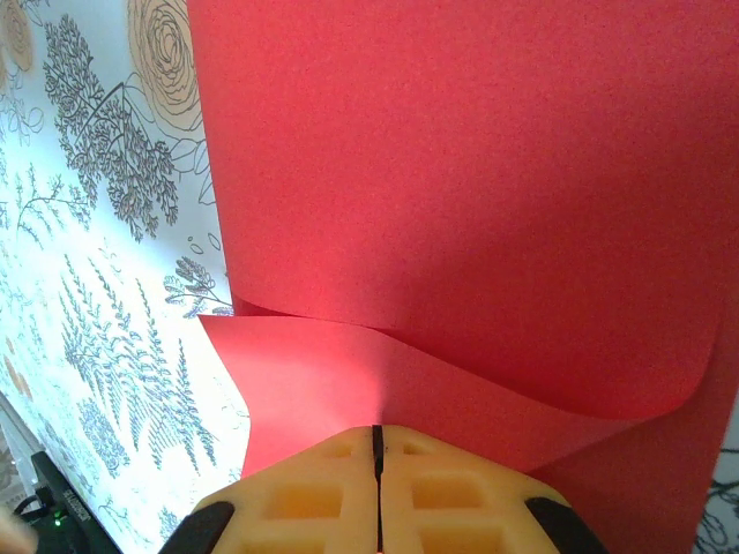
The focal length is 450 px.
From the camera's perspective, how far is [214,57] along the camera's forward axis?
0.091 meters

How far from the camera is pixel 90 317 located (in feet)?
0.664

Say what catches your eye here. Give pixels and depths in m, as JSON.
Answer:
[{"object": "paper", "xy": [462, 173], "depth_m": 0.065}]

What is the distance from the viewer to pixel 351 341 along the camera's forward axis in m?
0.088

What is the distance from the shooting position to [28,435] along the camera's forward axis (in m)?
0.462

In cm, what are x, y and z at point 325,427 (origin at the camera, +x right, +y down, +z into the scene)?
(-1.1, 3.5, 10.4)

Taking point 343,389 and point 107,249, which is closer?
point 343,389

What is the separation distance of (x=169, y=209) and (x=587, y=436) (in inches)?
4.53

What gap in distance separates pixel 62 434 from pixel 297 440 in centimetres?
31.7

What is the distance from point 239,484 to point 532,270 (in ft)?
0.176

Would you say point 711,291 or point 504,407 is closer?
point 711,291

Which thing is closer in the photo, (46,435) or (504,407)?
(504,407)

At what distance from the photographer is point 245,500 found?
0.207ft

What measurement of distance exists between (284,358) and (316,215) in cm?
3.7

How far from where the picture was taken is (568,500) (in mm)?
69

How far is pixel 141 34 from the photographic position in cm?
10.9

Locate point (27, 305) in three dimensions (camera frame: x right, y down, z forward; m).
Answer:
(-0.218, 0.018, 0.281)

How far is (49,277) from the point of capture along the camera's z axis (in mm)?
229
